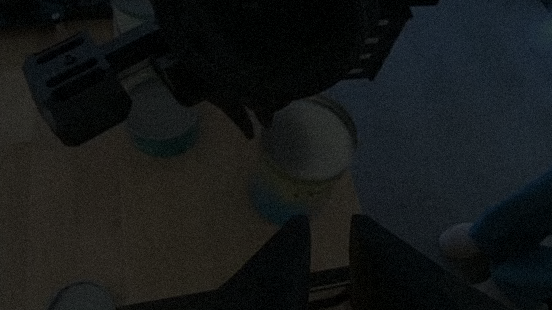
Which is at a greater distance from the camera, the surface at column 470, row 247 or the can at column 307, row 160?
I'd go with the surface at column 470, row 247.
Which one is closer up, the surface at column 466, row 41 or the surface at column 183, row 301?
The surface at column 183, row 301 is closer to the camera.
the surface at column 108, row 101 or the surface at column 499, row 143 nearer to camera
That would be the surface at column 108, row 101.
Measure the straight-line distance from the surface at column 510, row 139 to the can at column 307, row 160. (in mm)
About 1496 millimetres, straight-line.
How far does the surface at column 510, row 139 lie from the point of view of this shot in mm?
I'd say 1545 millimetres.
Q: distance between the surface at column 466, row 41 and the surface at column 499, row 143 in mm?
It comes to 498 millimetres.
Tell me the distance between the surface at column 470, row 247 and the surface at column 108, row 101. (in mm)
Around 1268 millimetres, point to point.
